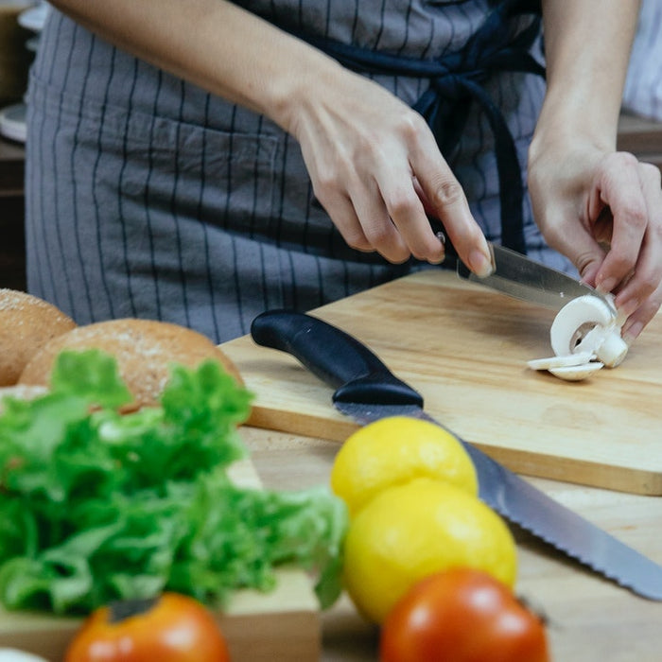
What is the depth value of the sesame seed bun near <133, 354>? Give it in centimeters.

The sesame seed bun near <133, 354> sits about 81.8 cm away.

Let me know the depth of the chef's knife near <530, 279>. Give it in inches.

Close to 41.1 in.

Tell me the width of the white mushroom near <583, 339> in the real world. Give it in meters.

The white mushroom near <583, 339>: about 0.046 m.

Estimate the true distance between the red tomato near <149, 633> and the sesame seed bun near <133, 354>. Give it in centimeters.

Roughly 22.9 cm in a straight line.

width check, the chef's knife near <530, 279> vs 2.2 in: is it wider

No

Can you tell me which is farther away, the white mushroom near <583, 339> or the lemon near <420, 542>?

The farther one is the white mushroom.

